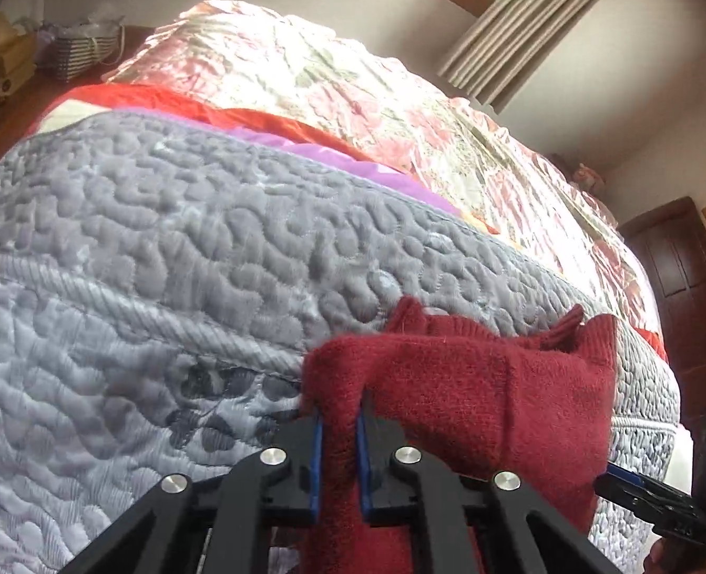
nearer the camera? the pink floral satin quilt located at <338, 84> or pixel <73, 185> pixel <73, 185>
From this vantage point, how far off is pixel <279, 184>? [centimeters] about 18.8 cm
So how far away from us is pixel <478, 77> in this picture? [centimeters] about 107.7 cm
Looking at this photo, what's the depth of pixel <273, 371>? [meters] about 0.153 m
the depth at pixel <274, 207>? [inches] about 6.9 in
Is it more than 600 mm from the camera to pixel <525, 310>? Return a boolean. false
